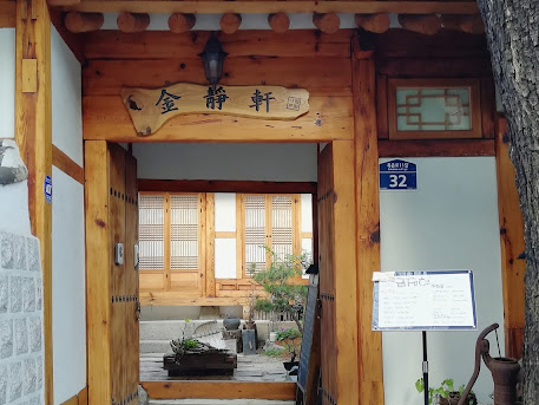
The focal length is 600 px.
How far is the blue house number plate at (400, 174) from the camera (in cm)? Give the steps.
Edge pixels: (379, 174), (417, 174)
True size ≈ 26.5 cm
Apparent size = 417 − 379 = 38 px
Distance from the camera = focal length × true size / apparent size = 600 × 26.5 / 38 = 418.4 cm
